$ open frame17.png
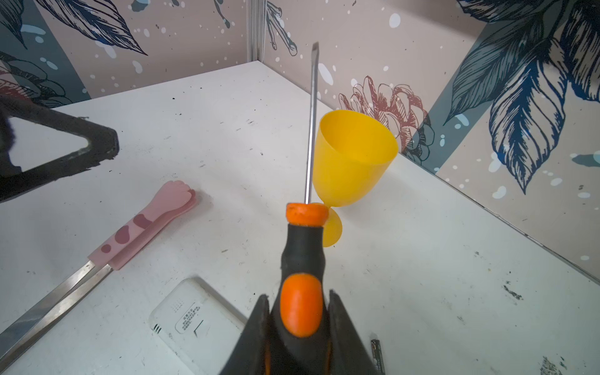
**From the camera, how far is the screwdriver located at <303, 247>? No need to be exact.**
Depth: 0.08 m.

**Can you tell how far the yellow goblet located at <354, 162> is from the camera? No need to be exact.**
I'd say 0.19 m.

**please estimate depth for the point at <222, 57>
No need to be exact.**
Around 0.65 m.

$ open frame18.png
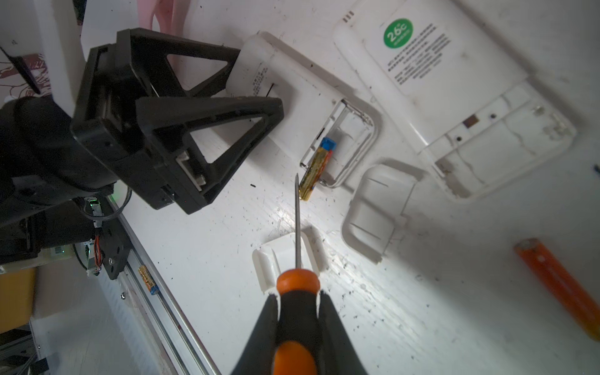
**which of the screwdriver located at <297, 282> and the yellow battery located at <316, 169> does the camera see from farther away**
It's the yellow battery.

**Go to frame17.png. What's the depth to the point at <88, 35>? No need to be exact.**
Roughly 0.42 m.

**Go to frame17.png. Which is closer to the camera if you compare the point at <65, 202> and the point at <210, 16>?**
The point at <65, 202> is the nearer one.

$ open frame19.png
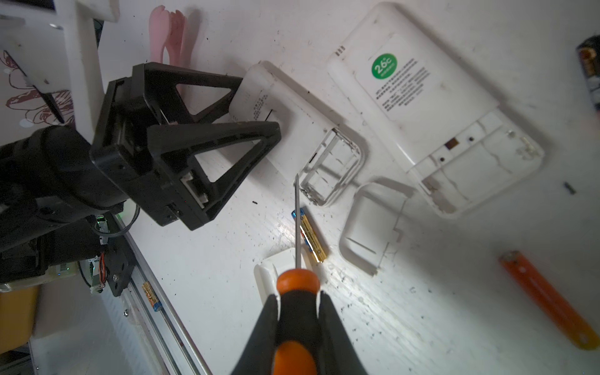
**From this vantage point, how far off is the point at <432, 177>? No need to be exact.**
The camera is 0.12 m from the point at <432, 177>.

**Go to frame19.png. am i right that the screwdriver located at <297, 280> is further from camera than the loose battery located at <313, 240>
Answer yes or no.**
no

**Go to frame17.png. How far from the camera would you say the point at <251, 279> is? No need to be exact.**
Estimated at 0.27 m.

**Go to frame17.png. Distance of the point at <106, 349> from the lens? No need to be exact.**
0.21 m from the camera.

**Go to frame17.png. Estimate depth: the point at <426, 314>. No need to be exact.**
0.28 m from the camera.

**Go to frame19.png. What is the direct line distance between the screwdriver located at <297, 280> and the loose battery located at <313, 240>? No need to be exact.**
It's about 0.08 m.

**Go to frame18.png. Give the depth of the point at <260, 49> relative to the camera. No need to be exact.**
Depth: 0.16 m.

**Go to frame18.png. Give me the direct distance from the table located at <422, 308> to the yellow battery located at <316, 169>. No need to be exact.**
Roughly 0.10 m in a straight line.

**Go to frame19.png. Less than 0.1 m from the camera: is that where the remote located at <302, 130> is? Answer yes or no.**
no

